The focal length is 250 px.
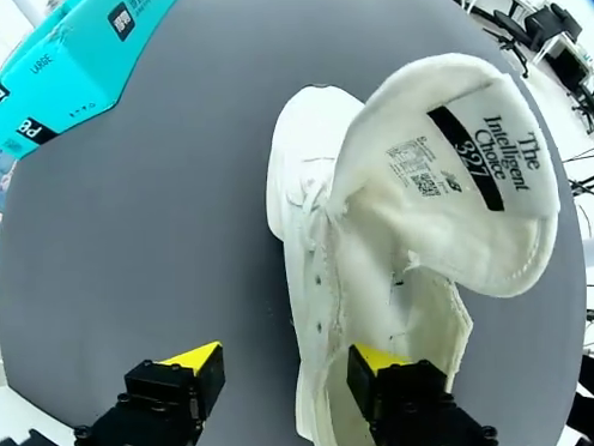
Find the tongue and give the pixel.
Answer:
[444,184]

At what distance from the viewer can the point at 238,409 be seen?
0.160 m

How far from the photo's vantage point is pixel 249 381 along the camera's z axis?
16.7 cm

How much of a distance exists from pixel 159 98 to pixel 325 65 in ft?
0.644

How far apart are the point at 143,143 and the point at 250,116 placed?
0.120 metres

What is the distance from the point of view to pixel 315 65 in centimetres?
25.3

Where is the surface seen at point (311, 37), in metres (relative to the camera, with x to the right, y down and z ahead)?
(0.022, -0.248, 0.271)

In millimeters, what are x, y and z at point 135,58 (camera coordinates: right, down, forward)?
(-237, -261, 265)

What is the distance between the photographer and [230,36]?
275mm

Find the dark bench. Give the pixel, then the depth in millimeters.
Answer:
(170,196), 209 millimeters

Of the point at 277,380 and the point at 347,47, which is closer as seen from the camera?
the point at 277,380

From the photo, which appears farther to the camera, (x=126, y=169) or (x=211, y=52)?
(x=211, y=52)

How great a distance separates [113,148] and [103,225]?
0.095m

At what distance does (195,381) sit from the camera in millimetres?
74

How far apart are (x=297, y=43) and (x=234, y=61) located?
3.29 inches

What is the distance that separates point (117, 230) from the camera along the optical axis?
200 millimetres

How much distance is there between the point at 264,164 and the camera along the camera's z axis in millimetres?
216

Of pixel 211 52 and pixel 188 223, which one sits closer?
pixel 188 223

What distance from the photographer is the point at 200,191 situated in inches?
8.25
